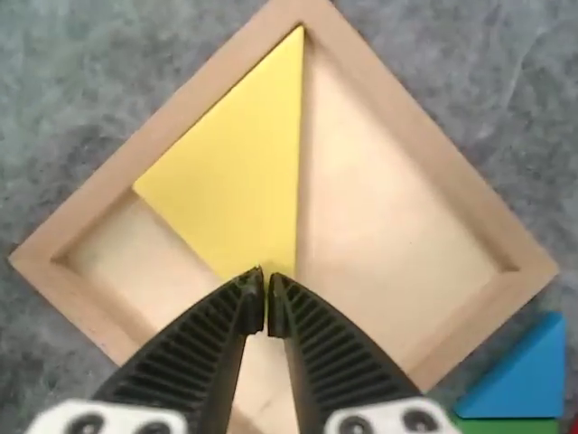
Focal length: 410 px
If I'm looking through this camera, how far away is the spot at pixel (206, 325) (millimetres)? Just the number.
97
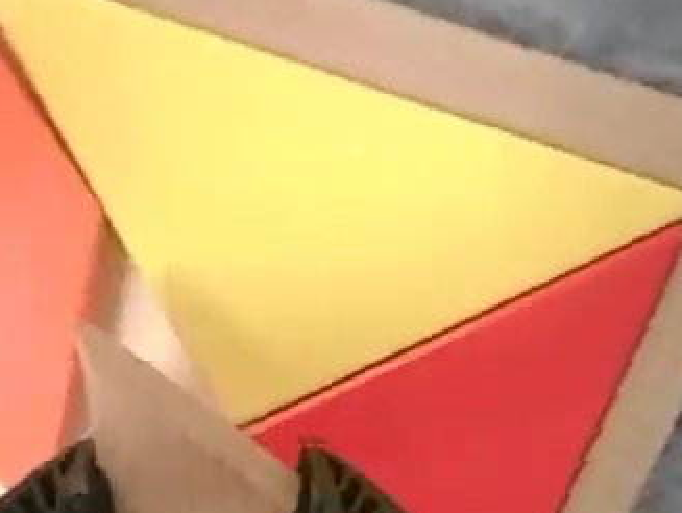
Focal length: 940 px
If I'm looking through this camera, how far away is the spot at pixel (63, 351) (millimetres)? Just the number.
126
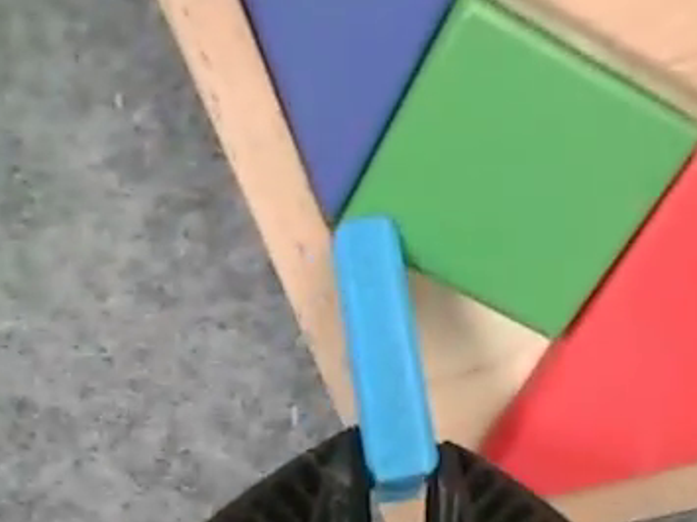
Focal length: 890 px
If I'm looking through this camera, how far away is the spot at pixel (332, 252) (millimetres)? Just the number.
119
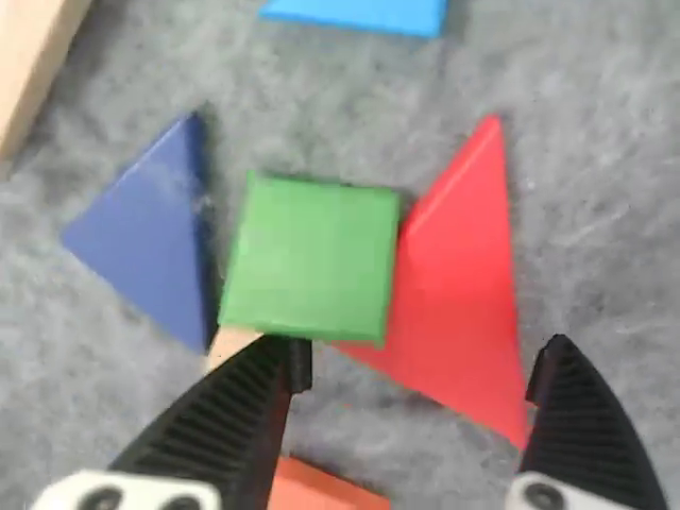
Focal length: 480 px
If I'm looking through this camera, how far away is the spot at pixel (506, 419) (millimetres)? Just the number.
135
